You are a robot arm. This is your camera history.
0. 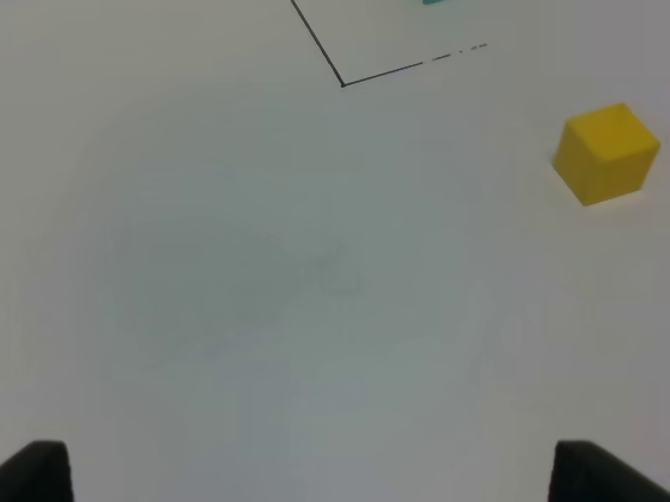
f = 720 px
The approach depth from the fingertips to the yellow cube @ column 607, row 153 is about 30.8 cm.
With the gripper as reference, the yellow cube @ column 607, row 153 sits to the right.
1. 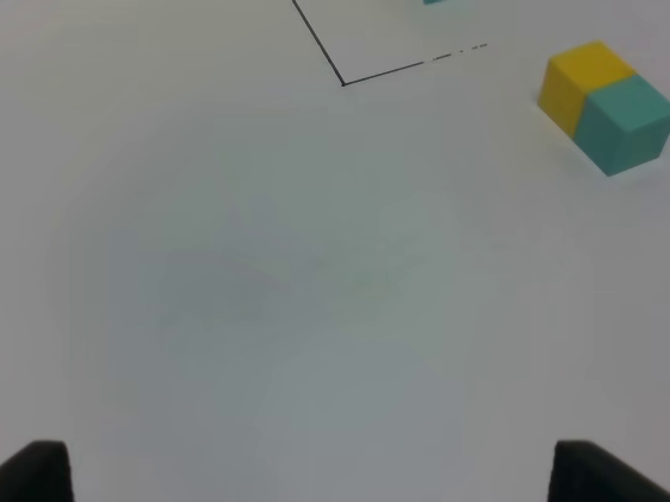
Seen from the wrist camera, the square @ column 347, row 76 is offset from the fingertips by 3.5 cm to the right.
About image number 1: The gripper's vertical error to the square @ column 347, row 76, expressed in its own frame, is 1.4 cm up.
